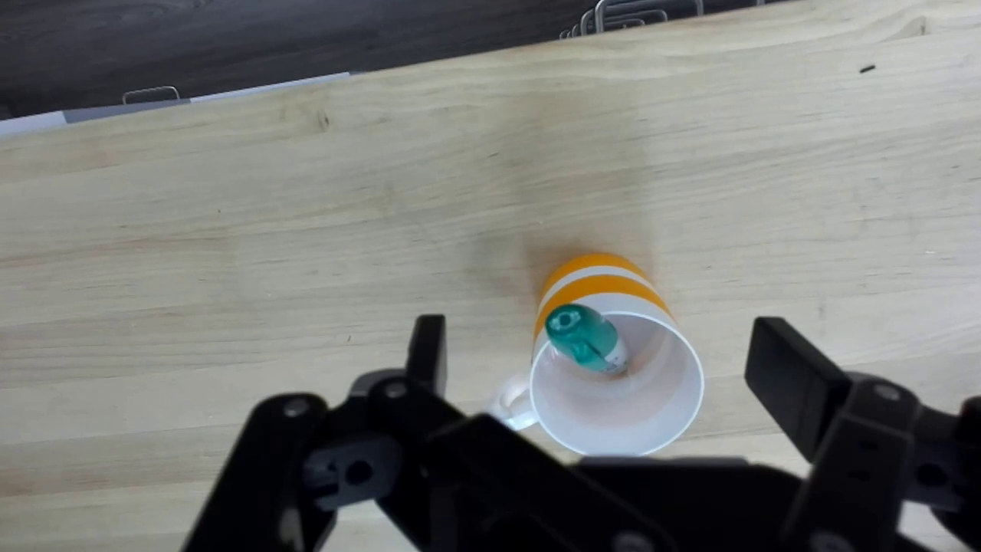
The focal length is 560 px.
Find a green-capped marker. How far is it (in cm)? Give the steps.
Position in the image: (585, 340)
Edge pixels: (573, 361), (604, 316)
Apparent span = sqrt((604 - 573)^2 + (361 - 316)^2) = 55 px
Actual span: about 1.9 cm
Distance = focal length * actual span / apparent span = 560 * 1.9 / 55 = 19.3 cm
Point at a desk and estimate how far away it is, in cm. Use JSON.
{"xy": [268, 268], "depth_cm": 31.8}
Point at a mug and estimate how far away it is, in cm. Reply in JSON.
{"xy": [655, 387], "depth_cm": 27.2}
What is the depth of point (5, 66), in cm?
108.8
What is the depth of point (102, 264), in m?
0.32
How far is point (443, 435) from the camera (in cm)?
9.3
